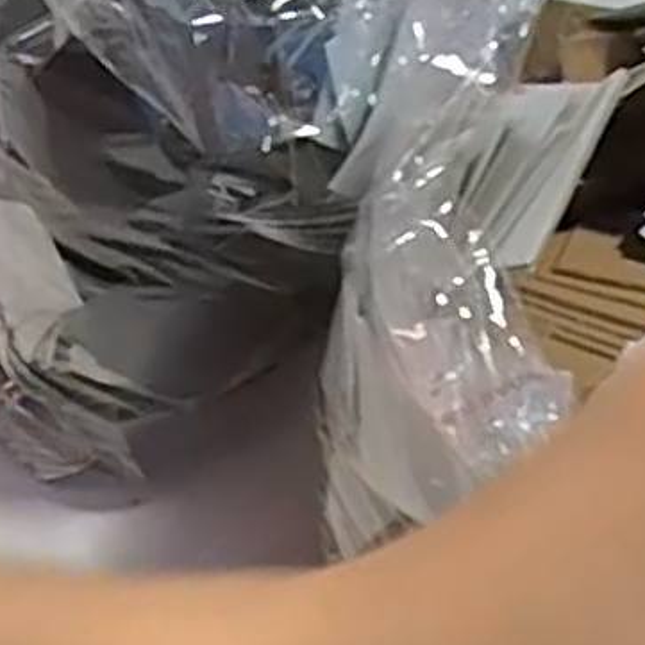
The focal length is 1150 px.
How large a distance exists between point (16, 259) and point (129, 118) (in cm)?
8.9

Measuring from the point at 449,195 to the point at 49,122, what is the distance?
0.390 feet

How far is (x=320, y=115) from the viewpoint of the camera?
0.34 meters

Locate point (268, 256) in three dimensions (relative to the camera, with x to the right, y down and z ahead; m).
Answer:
(-0.017, -0.021, 0.368)

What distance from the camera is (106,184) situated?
0.34 m

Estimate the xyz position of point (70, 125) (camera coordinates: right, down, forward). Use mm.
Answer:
(-73, -57, 329)

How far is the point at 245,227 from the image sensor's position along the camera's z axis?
1.157 ft

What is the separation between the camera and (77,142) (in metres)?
0.33

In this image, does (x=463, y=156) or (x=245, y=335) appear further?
(x=245, y=335)

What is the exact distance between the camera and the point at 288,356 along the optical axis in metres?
0.41

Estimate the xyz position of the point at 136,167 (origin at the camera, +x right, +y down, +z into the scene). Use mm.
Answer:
(-54, -45, 333)

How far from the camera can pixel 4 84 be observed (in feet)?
1.06

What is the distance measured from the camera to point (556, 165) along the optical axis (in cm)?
33.3

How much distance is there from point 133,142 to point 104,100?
0.01 meters

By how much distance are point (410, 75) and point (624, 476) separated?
0.22m

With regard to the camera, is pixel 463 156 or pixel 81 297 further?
pixel 81 297

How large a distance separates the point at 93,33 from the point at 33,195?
0.233ft

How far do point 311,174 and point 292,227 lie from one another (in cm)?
2.0

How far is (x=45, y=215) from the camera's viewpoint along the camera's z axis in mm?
354

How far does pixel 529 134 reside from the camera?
33.4cm
